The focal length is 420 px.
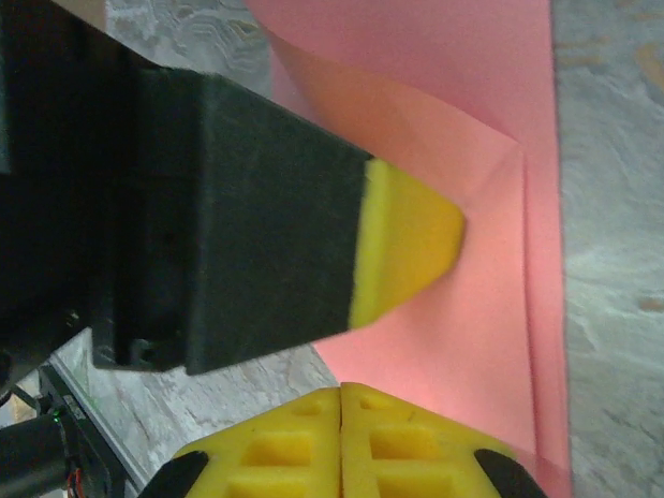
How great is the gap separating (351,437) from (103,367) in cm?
5.5

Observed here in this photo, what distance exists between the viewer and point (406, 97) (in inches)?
4.61

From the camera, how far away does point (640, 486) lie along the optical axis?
8.6cm

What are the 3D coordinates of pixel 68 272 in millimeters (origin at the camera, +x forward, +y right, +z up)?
(72, -45, -4)

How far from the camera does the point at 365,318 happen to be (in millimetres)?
86

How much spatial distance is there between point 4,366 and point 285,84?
0.392 feet

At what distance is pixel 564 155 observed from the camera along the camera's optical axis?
0.297 ft

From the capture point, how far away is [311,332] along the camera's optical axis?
85 mm

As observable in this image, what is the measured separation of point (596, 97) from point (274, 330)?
0.082 m

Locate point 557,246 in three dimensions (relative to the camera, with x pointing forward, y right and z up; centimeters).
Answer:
(9.3, 5.1, 0.1)

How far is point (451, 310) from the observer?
11.3 cm

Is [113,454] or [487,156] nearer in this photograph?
[487,156]

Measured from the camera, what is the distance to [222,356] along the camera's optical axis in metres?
0.084

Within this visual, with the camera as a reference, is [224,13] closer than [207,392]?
Yes

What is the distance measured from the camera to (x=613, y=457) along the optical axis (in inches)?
3.50

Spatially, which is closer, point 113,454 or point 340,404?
point 340,404

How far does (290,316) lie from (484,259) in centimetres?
5.3
